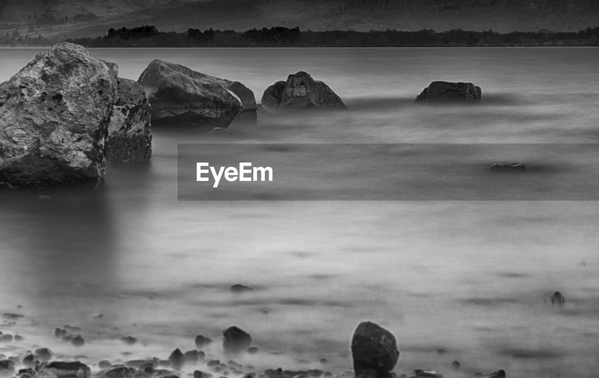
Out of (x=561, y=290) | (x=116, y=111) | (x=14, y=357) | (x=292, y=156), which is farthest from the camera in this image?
(x=292, y=156)

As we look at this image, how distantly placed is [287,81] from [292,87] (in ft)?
1.50

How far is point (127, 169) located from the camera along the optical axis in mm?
16357

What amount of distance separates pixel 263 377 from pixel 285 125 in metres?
19.5

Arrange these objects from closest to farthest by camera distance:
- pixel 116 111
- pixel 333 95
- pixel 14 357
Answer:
pixel 14 357, pixel 116 111, pixel 333 95

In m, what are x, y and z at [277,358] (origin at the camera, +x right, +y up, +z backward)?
(-0.17, -1.26, -6.75)

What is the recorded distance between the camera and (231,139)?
21.9m

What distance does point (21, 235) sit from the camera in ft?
36.2

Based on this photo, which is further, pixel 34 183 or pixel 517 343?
pixel 34 183

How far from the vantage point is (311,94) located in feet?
99.2

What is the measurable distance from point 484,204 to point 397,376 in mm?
7886

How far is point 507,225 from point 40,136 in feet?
22.6

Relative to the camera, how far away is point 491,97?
3868 centimetres

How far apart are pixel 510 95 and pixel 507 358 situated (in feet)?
113

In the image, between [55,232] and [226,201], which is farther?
[226,201]

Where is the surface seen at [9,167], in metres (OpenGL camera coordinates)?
(-4.35, 0.32, -13.61)

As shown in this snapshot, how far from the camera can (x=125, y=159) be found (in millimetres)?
16744

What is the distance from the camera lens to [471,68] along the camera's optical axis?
71.8 meters

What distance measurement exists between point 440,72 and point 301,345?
197 ft

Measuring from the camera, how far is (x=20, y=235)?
1105 cm

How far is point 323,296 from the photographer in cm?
850

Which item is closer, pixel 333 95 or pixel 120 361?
pixel 120 361

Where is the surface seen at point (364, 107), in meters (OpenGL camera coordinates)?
(2.43, 3.05, -33.85)
